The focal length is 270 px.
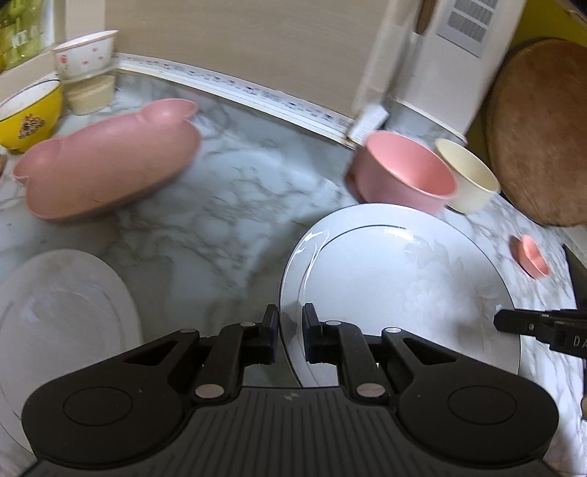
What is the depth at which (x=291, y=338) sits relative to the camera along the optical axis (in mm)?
146

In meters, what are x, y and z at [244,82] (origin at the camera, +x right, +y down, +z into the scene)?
(-0.053, -0.184, 0.271)

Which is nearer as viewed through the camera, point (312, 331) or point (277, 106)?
point (312, 331)

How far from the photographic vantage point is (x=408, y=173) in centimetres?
31.2

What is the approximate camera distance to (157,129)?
27.9cm

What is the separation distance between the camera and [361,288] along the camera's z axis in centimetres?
19.2

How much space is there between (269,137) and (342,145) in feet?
0.278

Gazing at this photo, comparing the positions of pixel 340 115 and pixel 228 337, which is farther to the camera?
pixel 340 115

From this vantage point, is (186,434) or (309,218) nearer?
(186,434)

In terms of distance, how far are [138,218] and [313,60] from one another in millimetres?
218

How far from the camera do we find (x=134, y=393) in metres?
0.053

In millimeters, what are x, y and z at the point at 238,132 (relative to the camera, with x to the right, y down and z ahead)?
(-62, -133, 305)

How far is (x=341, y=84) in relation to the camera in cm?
22.6

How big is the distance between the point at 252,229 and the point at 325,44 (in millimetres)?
186

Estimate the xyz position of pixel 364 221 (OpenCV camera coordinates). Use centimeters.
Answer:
(5.8, -1.8, 21.0)

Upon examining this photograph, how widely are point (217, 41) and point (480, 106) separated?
0.411 metres

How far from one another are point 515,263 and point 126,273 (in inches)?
18.09

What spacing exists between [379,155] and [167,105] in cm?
27.1

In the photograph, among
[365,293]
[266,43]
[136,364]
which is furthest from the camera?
[266,43]

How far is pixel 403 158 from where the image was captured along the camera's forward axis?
0.305 meters

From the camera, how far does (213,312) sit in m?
0.180

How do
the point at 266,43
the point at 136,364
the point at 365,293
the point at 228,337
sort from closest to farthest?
the point at 136,364, the point at 228,337, the point at 365,293, the point at 266,43

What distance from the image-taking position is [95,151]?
243mm
